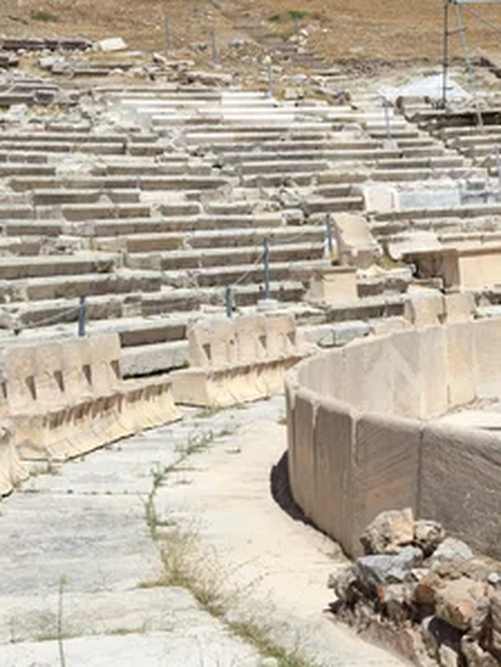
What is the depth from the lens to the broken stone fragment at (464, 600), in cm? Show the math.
Edges: (478, 581), (449, 626)
Real size across the line of sight: about 16.5 cm
Size in the image = sqrt((478 - 449)^2 + (626 - 581)^2) = 54 px
Focal length: about 1430 px
Distance = focal length * real size / size in the image = 1430 * 16.5 / 54 = 436.9 cm
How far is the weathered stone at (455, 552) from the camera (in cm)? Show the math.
Edges: (430, 557), (474, 557)
Real size across the line of sight: about 14.9 cm
Size in the image = 474 - 430 = 44 px
Distance = focal length * real size / size in the image = 1430 * 14.9 / 44 = 484.2 cm
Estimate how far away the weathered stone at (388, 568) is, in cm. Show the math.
Edges: (356, 574), (423, 557)
Real size across the line of sight: about 23.6 cm
Size in the image = sqrt((423 - 356)^2 + (574 - 557)^2) = 69 px
Distance = focal length * real size / size in the image = 1430 * 23.6 / 69 = 489.1 cm
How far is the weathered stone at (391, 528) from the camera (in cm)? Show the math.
Edges: (361, 534), (415, 534)
Real size across the line of sight: about 19.7 cm
Size in the image = 415 - 361 = 54 px
Distance = focal length * real size / size in the image = 1430 * 19.7 / 54 = 521.7 cm
